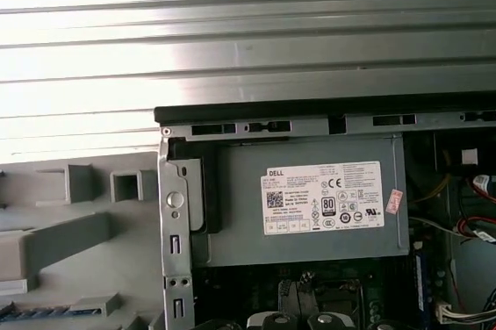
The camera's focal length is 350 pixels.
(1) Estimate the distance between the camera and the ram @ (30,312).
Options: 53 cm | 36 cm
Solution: 36 cm
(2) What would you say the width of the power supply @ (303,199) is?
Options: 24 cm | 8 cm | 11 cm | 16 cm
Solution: 8 cm
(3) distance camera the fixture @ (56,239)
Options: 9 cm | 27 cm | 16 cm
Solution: 27 cm
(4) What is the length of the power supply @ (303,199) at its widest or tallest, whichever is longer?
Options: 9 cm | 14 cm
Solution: 14 cm
